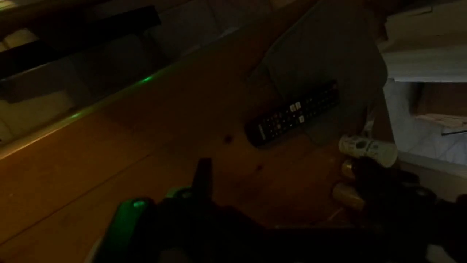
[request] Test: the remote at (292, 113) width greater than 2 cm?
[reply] yes
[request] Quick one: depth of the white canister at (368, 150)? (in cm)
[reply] 45 cm
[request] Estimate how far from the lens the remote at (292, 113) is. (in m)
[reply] 0.41 m
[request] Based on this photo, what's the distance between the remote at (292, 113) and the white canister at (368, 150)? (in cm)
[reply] 15 cm
